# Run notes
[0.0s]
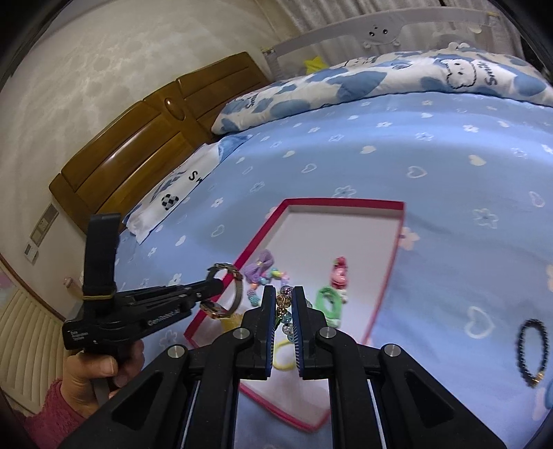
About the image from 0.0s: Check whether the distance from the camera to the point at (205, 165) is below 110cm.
yes
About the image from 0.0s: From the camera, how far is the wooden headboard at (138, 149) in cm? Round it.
93cm
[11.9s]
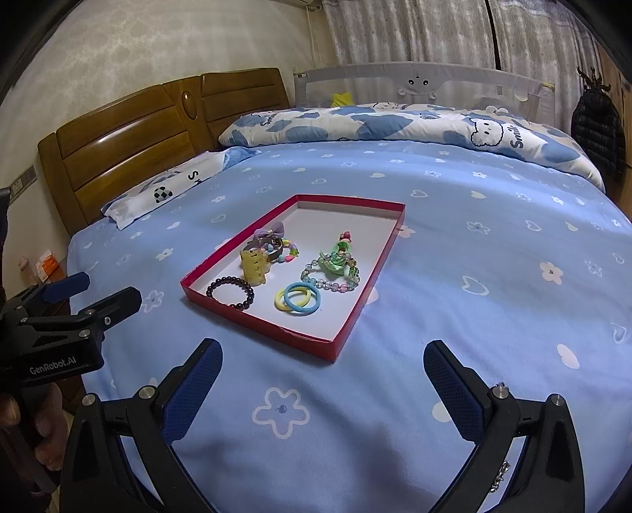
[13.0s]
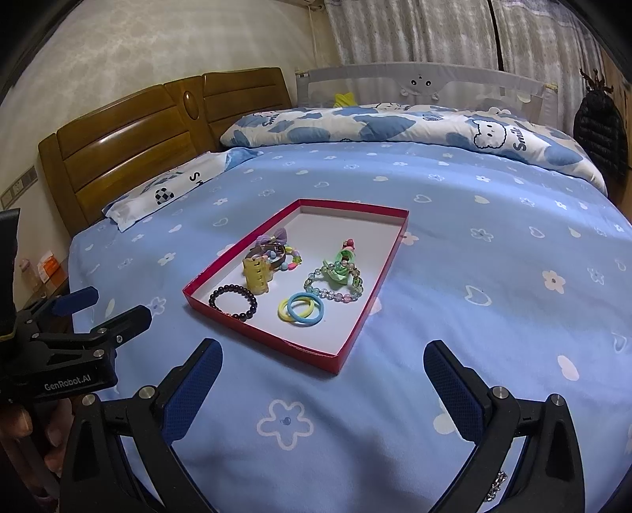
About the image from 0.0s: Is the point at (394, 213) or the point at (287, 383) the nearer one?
the point at (287, 383)
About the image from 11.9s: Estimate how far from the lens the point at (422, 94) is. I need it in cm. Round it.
115cm
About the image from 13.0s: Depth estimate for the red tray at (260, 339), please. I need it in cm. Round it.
22cm
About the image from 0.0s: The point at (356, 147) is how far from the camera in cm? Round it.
45cm
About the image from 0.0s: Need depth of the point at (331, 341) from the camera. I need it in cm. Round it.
7cm
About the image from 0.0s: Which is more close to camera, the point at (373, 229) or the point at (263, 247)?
the point at (373, 229)
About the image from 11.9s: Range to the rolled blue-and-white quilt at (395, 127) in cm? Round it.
86cm
